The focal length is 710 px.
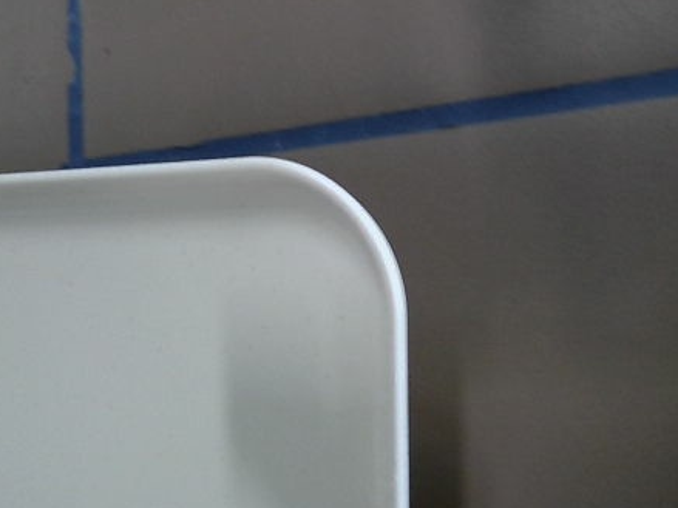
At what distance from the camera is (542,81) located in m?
0.275

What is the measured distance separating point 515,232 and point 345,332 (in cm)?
11.3

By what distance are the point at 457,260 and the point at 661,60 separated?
10.4 centimetres

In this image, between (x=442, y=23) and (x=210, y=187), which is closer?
(x=210, y=187)

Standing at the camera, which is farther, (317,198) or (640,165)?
(640,165)

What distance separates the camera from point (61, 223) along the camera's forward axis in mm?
217

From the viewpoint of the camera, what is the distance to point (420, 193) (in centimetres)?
29.1

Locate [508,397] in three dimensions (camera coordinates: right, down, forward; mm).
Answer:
(65, 55, 274)

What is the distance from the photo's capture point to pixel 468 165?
0.284 meters

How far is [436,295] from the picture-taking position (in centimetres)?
28.7

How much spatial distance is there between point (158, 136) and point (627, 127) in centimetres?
21.1

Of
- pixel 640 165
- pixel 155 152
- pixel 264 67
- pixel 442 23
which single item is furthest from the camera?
pixel 155 152

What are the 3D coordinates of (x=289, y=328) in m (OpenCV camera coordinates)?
(-0.014, 0.020, 0.196)

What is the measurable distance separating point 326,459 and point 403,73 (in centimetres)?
17.1

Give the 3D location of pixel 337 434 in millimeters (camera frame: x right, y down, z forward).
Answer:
(0, 48, 190)

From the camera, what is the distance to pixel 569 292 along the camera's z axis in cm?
26.7

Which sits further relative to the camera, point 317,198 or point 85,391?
point 85,391

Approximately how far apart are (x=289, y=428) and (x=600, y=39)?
0.185 meters

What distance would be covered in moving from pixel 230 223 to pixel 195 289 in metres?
0.022

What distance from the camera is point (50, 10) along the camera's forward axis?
14.79 inches

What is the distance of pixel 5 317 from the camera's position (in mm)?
223

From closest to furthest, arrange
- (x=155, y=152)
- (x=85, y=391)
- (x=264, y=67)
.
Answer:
(x=85, y=391), (x=264, y=67), (x=155, y=152)

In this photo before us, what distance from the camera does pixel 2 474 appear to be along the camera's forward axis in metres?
0.224
